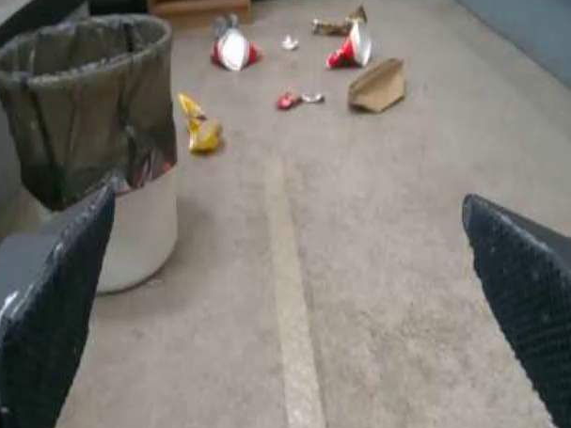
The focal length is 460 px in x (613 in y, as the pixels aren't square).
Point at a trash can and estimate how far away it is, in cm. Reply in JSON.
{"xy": [83, 85], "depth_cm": 53.2}
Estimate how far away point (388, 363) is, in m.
0.53
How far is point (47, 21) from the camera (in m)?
1.06
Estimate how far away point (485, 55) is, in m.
1.27
